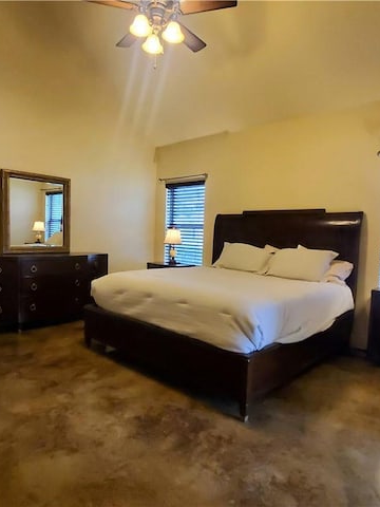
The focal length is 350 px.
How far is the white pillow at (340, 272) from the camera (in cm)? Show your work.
Opposite edges: (327, 271), (352, 271)
Physical span ≈ 25.4 cm
Span in the image = 352 - 327 = 25 px
Distance from the camera = focal length × physical span / span in the image = 350 × 25.4 / 25 = 355.6 cm
